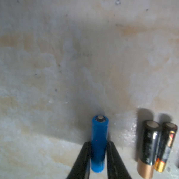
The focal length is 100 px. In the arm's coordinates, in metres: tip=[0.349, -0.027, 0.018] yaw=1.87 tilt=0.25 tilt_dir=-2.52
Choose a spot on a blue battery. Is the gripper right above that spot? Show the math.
Blue battery: pixel (99, 139)
Where the gripper would land: (101, 146)
Error right in the image ≈ -0.001 m
Error up in the image ≈ 0.017 m
Image right, in the arm's axes = (cos(yaw), sin(yaw)) = (cos(1.87), sin(1.87)) = (-0.295, 0.956)
Image up, in the arm's axes = (-sin(yaw), cos(yaw)) = (-0.956, -0.295)
Move = error right × image right + error up × image up = -0.001 × (-0.295, 0.956) + 0.017 × (-0.956, -0.295) = (-0.016, -0.006) m
Target = tip + move = (0.349, -0.027) + (-0.016, -0.006) = (0.333, -0.033) m
Length of the move = √((-0.016)² + (-0.006)²) = 0.017 m
Lined up (within 0.02 m)? 0.017 < 0.02, so yes
